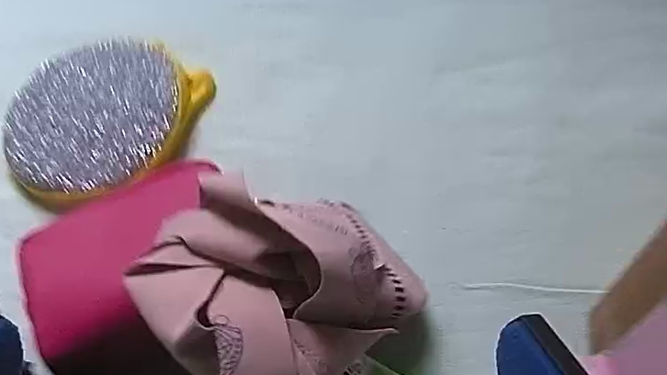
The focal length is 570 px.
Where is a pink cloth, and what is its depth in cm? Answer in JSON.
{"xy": [266, 297], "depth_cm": 16.7}
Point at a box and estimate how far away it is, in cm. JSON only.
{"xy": [660, 351], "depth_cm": 13.2}
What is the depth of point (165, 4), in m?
0.35
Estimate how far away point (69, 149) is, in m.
0.27
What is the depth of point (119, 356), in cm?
19.9
